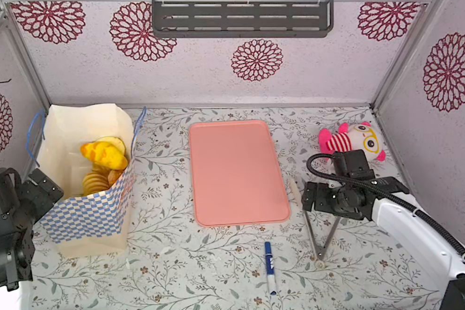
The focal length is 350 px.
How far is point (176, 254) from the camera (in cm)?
90.3
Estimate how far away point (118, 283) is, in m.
0.857
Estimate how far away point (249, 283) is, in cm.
85.7
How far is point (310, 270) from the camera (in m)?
0.876
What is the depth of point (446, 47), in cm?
95.1
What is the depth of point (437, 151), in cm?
98.3
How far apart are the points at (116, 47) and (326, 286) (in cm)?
90.1
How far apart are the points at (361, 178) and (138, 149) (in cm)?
68.4
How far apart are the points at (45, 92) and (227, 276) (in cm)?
86.6
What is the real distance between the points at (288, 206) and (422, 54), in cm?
61.8
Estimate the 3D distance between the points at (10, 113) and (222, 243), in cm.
73.8
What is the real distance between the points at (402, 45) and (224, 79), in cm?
56.8
